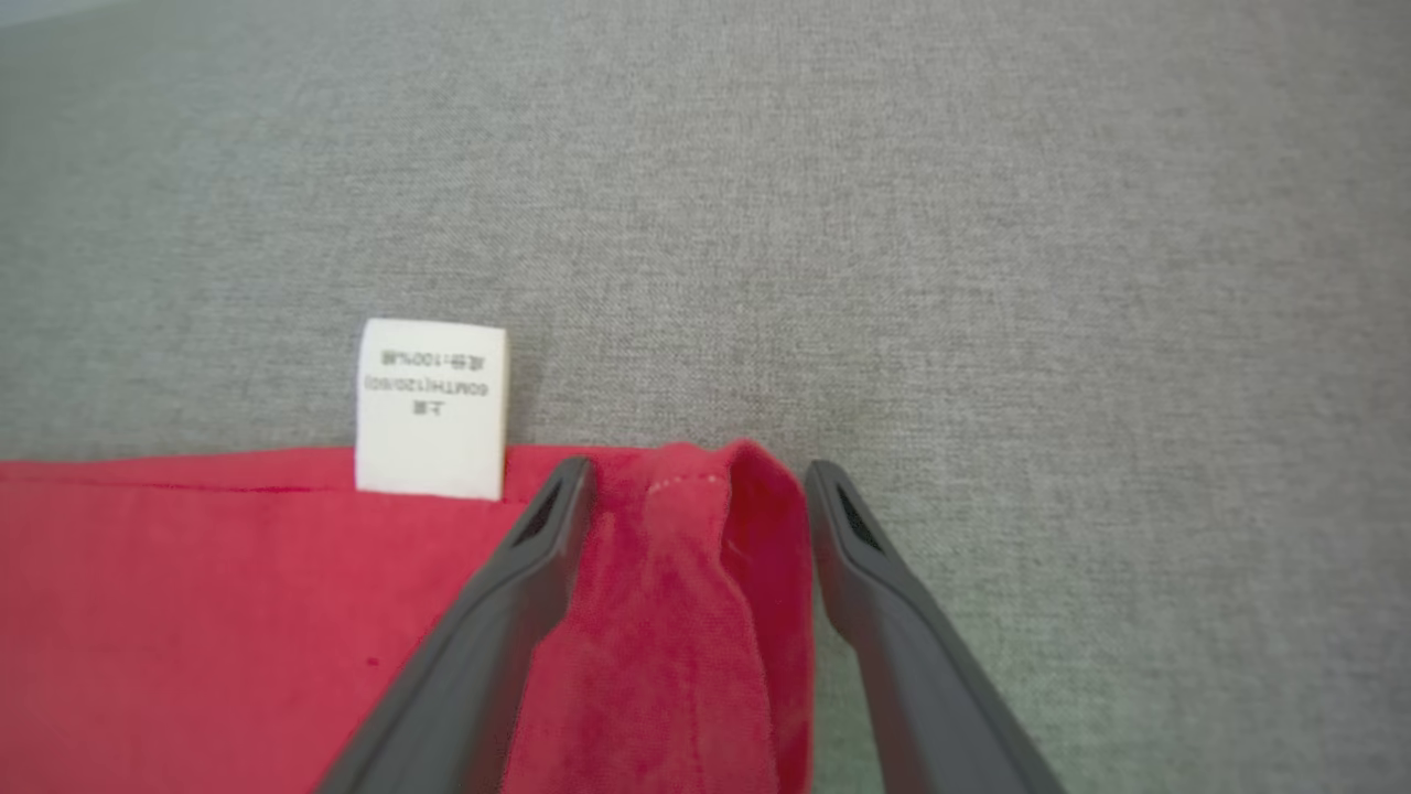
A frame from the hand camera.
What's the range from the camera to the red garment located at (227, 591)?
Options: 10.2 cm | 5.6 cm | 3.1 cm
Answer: 10.2 cm
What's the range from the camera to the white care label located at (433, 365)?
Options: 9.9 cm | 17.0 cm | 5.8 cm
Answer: 9.9 cm
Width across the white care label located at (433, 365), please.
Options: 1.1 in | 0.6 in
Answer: 1.1 in
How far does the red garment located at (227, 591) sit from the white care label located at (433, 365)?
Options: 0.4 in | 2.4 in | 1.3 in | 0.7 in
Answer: 2.4 in
